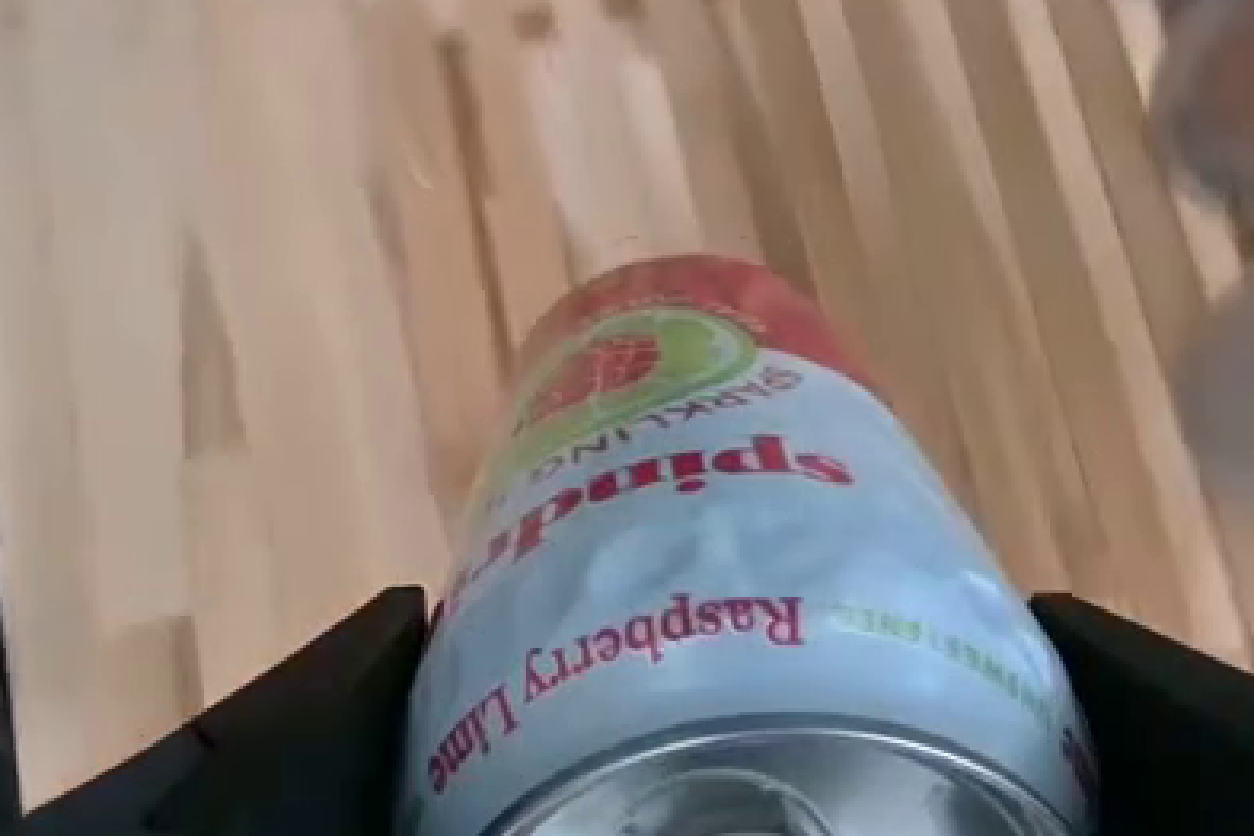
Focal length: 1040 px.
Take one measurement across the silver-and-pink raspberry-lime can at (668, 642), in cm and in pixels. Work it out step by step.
True size ≈ 5.2 cm
Opposite edges: (429, 642), (1048, 642)
Size in pixels = 1048 − 429 = 619 px
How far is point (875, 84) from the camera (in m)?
0.28
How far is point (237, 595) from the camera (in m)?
0.47
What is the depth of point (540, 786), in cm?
7.1
